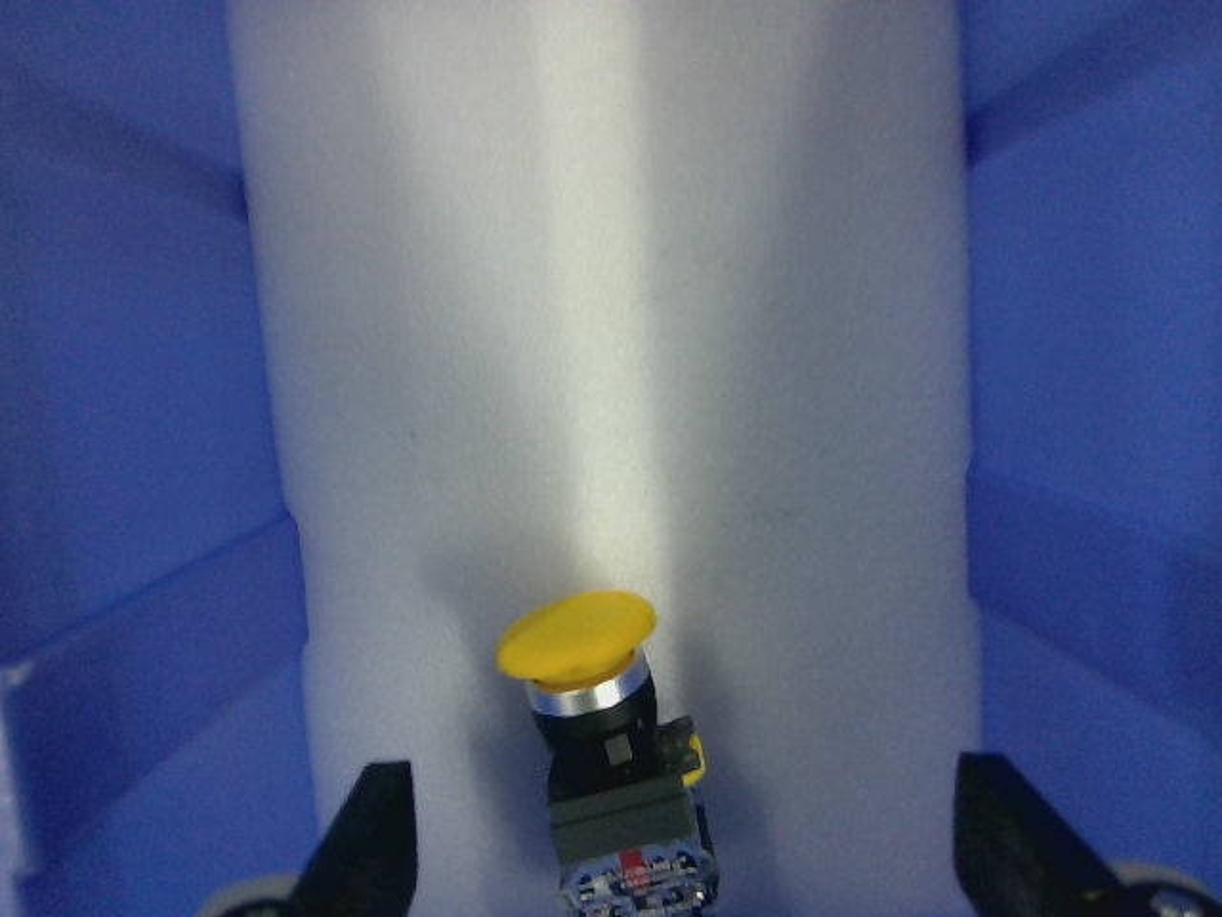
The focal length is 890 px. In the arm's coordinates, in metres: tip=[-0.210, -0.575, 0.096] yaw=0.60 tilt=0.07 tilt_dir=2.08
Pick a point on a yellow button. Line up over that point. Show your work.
Yellow button: pixel (583, 650)
Going straight down, the gripper lands at: (660, 670)
Offset right in the image ~ -0.019 m
Offset up in the image ~ 0.013 m
Image right, in the arm's axes = (cos(yaw), sin(yaw)) = (cos(0.60), sin(0.60)) = (0.825, 0.565)
Image up, in the arm's axes = (-sin(yaw), cos(yaw)) = (-0.565, 0.825)
Move = offset right * image right + offset up * image up = -0.019 * (0.825, 0.565) + 0.013 * (-0.565, 0.825) = (-0.023, 0.000) m
New position = tip + move = (-0.210, -0.575) + (-0.023, 0.000) = (-0.233, -0.575) m
Distance to move = sqrt((-0.023)**2 + 0.000**2) = 0.023 m
Lined up before the move (within 0.02 m)? 0.023 >= 0.02, so no
